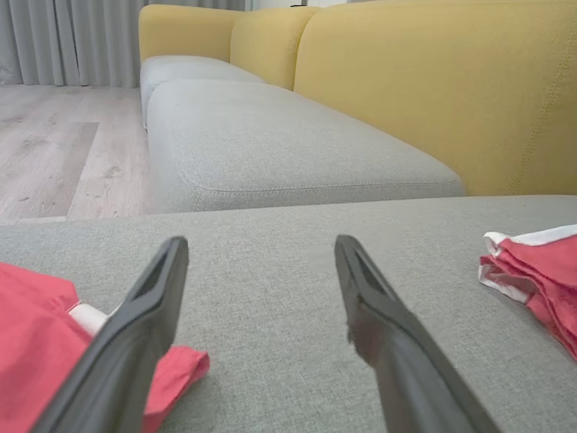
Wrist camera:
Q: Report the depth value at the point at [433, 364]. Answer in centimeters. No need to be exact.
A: Somewhere near 7 centimeters.
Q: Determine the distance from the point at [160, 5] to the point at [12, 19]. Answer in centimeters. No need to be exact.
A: Around 135 centimeters, point to point.
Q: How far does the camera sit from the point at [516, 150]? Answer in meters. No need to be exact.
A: It's roughly 0.71 meters from the lens.
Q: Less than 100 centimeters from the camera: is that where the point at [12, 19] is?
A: no
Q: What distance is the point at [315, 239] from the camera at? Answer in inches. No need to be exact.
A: It's 14 inches away.
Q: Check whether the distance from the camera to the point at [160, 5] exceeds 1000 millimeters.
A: yes
